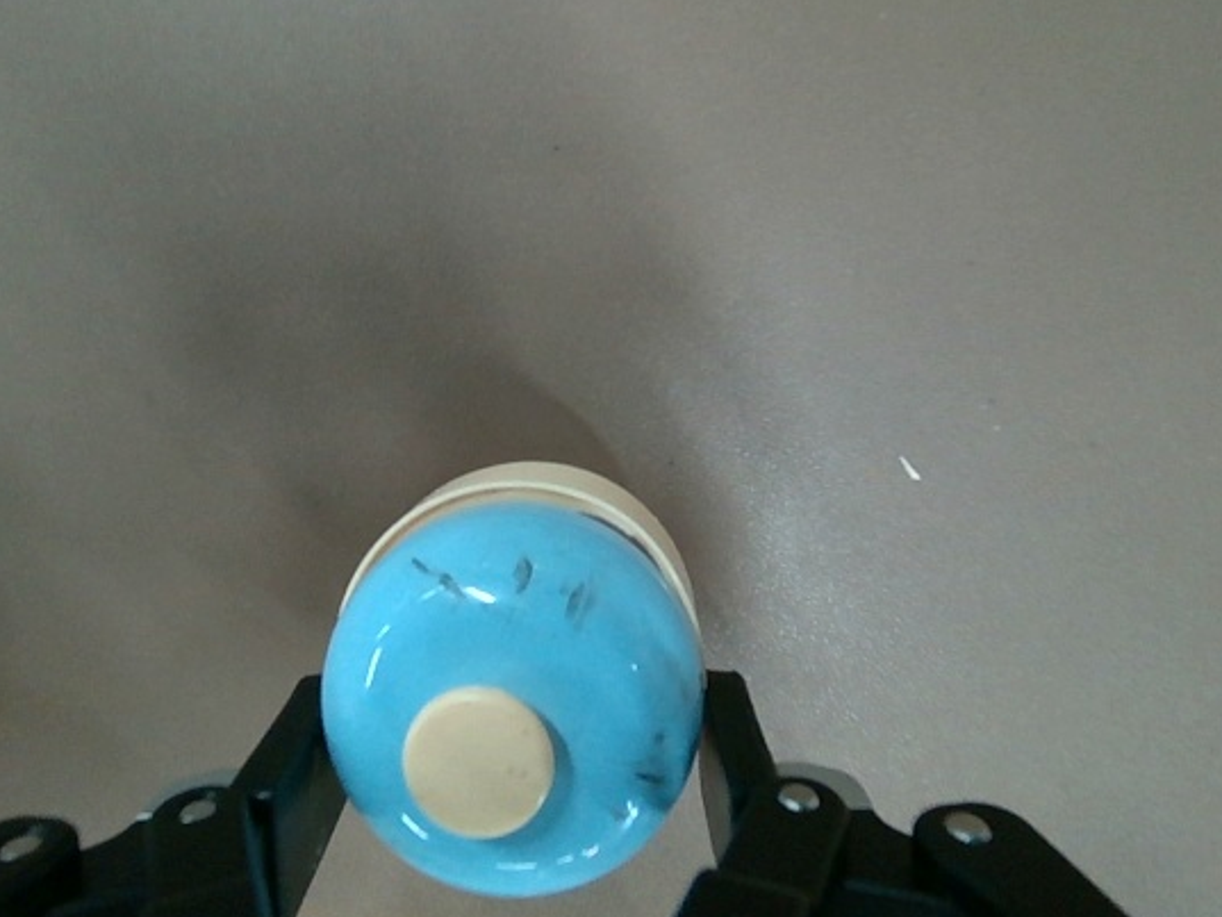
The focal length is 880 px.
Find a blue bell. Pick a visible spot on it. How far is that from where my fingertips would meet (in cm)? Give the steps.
Where the fingertips would meet: at (521, 711), depth: about 16.4 cm
Blue bell: at (513, 715), depth: about 11.5 cm
Forward = object depth - fingertip depth = 11.5 - 16.4 = -4.9 cm
Right of the fingertips: about 0.2 cm
Down from the fingertips: about -1.7 cm
Straight-line distance = sqrt(forward^2 + right^2 + down^2) = sqrt((-4.9)^2 + 0.2^2 + (-1.7)^2) = 5.2 cm
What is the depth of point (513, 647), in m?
0.119
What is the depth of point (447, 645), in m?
0.120
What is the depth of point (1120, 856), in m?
0.194
